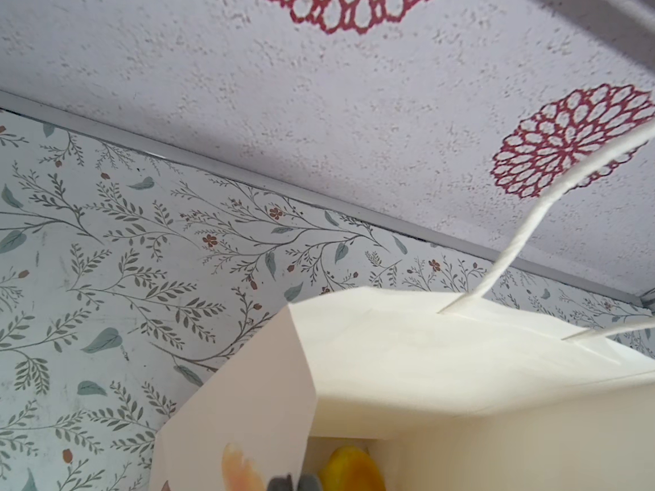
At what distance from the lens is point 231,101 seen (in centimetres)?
43.4

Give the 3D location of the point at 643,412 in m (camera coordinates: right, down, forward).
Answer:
(0.148, 0.074, 0.188)

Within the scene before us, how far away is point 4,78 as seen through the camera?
0.393m

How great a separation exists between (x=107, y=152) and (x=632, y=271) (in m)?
0.881

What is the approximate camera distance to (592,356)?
0.172m

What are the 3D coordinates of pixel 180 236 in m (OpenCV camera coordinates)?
(-0.159, -0.007, 0.397)

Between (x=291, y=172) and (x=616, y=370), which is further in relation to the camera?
(x=291, y=172)

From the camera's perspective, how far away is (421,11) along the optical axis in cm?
37.6

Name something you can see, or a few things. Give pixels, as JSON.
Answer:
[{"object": "cream printed paper bag", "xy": [518, 473]}]

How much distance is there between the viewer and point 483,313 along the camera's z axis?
14.6 centimetres

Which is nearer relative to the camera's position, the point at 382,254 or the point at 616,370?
the point at 616,370

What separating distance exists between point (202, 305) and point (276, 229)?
0.430 feet

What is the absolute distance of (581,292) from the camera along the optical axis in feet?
2.271

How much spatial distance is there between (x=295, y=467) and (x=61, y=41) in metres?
0.449

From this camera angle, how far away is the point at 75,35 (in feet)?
1.206

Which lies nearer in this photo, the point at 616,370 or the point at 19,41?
the point at 616,370

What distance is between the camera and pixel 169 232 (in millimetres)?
393

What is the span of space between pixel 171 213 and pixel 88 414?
0.202 metres
